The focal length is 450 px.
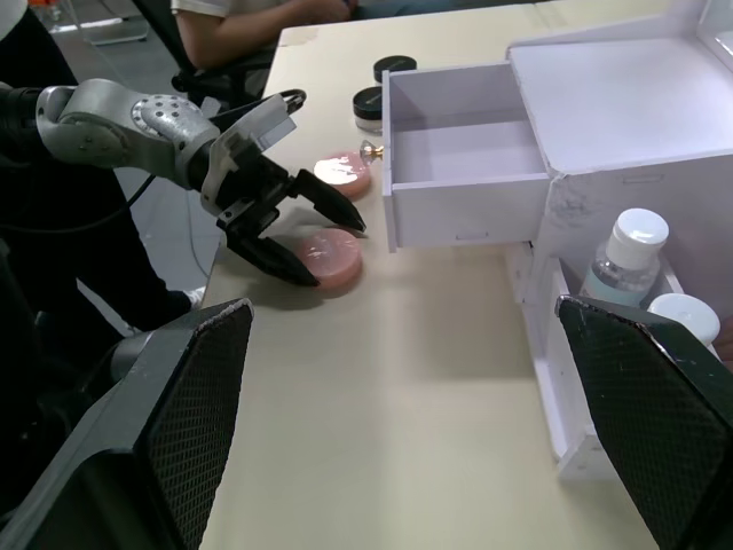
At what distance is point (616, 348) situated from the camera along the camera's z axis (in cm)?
8.2

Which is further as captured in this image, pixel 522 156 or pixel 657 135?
pixel 522 156

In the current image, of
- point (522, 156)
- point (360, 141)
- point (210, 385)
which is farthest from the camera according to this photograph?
point (360, 141)

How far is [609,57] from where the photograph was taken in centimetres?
27.9

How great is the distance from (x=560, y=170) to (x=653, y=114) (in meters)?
0.061

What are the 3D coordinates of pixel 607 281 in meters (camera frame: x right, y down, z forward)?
(0.115, 0.004, 0.217)

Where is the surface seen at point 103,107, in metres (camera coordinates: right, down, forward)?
(-0.198, -0.123, 0.332)

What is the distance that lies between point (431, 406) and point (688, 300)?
144mm

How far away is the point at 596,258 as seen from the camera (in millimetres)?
223

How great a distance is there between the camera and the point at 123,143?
0.342m

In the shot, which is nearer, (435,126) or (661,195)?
(661,195)

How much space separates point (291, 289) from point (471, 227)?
0.150 metres

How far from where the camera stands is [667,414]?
6.8cm

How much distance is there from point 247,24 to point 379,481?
3.090 feet

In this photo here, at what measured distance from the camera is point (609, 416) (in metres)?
0.083

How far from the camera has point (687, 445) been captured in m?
0.063

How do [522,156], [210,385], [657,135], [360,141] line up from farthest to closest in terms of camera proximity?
[360,141] → [522,156] → [657,135] → [210,385]

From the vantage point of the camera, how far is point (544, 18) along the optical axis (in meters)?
0.632

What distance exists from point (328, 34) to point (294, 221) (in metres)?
0.428

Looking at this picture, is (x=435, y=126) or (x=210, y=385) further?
(x=435, y=126)

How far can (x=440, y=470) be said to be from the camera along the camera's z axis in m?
0.239

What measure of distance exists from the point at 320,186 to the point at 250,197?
0.199ft

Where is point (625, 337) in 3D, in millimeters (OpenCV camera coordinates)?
(45, 11, 79)
